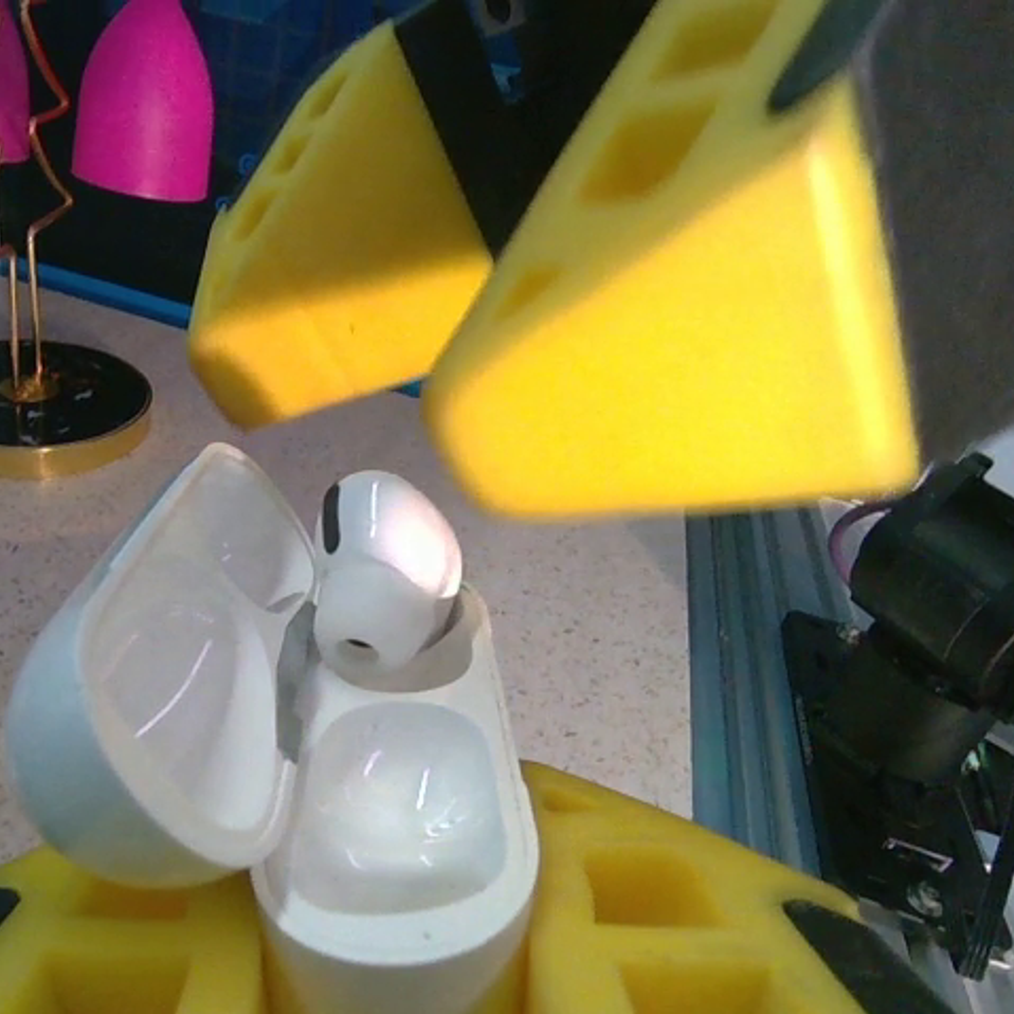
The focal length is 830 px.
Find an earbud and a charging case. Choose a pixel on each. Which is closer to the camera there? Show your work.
Earbud: pixel (388, 551), depth ≈ 8.4 cm
Charging case: pixel (189, 750), depth ≈ 5.5 cm
Compare the depths: 5.5 < 8.4
Closer: charging case
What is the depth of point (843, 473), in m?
0.067
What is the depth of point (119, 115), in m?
0.471
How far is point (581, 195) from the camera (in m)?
0.069
